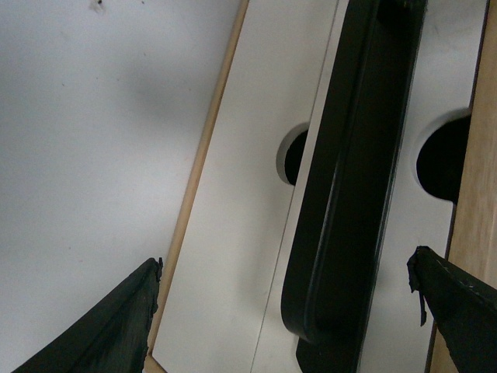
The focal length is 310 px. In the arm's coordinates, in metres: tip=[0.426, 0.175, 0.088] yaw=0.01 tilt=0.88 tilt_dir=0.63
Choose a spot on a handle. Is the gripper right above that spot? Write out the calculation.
Handle: at (349, 195)
Spot straight below the gripper: (92, 208)
Gap right in the picture ≈ 0.040 m
Gap up in the picture ≈ 0.020 m
Picture right, in the arm's axes = (cos(yaw), sin(yaw)) = (cos(0.01), sin(0.01)) = (1.000, 0.010)
Picture up, in the arm's axes = (-sin(yaw), cos(yaw)) = (-0.010, 1.000)
Move = gap right × picture right + gap up × picture up = 0.040 × (1.000, 0.010) + 0.020 × (-0.010, 1.000) = (0.040, 0.020) m
Target = tip + move = (0.426, 0.175) + (0.040, 0.020) = (0.466, 0.195) m
Distance to move = √(0.040² + 0.020²) = 0.045 m
Lined up (within 0.02 m)? 0.045 ≥ 0.02, so no
